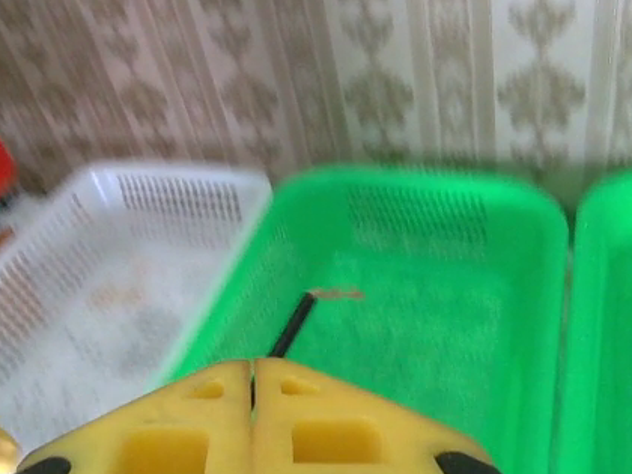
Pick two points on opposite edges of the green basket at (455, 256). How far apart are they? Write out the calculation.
Real span ≈ 26.1 cm
Edges: (249, 245), (555, 357)
Apparent span = sqrt((555 - 249)^2 + (357 - 245)^2) = 326 px
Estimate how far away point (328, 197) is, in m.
0.60
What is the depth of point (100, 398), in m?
0.56
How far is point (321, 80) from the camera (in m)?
0.58
